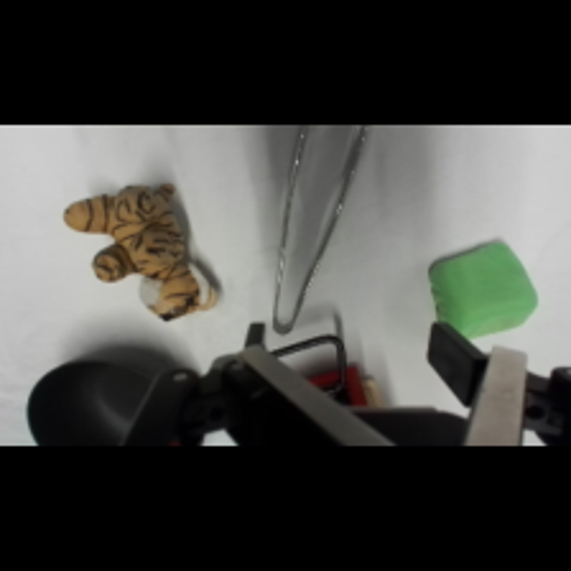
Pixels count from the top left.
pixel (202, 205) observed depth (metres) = 0.301
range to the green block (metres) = 0.268
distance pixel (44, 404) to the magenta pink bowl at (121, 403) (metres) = can't see any magenta pink bowl
